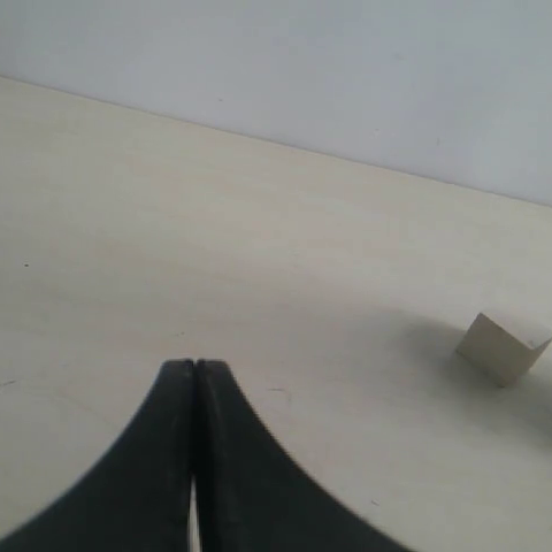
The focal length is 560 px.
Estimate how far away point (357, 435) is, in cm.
34.5
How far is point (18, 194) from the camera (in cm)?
48.7
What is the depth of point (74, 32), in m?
0.64
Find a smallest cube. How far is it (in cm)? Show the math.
Position in the image: (506, 346)
Opposite edges: (481, 370), (521, 319)
Size in the image = sqrt((521 - 481)^2 + (370 - 319)^2) = 65 px
Real size: about 4.5 cm
Depth = focal length * real size / size in the image = 560 * 4.5 / 65 = 38.8 cm
